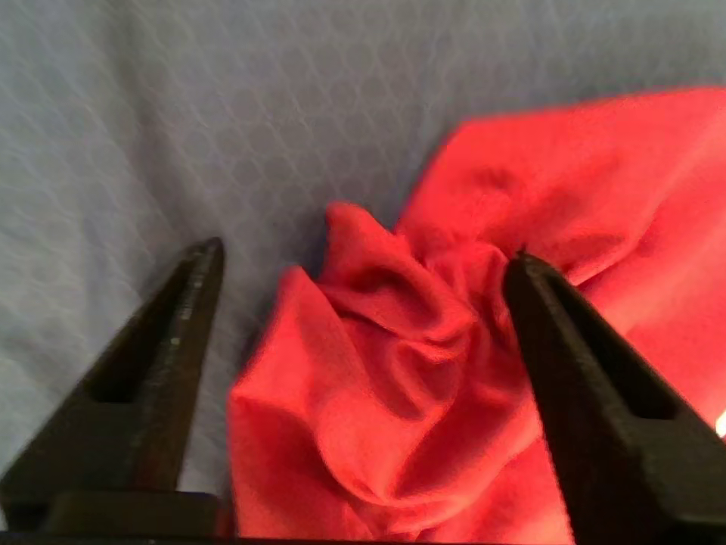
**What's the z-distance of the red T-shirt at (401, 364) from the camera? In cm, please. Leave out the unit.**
11.5

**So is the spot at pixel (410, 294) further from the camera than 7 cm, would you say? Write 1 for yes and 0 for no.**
1

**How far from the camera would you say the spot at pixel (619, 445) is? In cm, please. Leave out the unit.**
7.3

